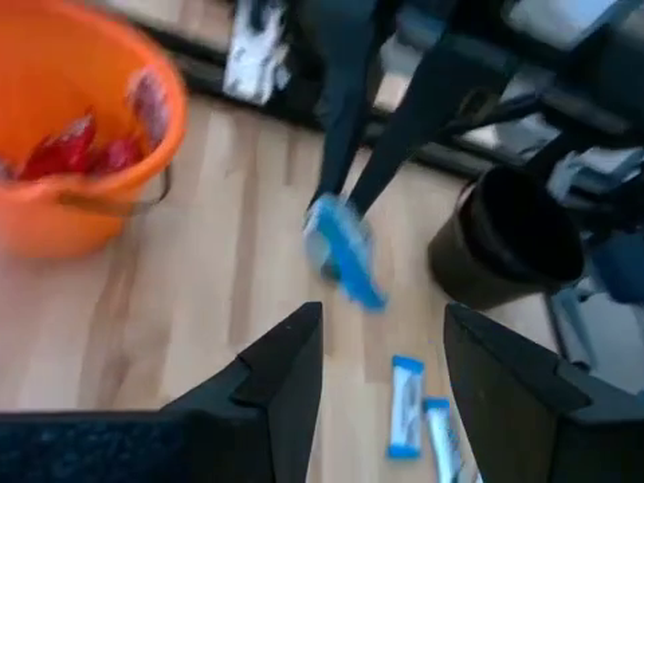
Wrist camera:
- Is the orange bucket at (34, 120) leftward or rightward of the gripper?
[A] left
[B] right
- A
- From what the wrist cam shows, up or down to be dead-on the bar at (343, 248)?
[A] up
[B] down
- A
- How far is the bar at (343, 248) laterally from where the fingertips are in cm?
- 1.1 cm to the left.
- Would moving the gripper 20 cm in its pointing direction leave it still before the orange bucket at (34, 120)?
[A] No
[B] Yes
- B
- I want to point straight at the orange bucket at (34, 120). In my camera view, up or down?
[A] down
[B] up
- B
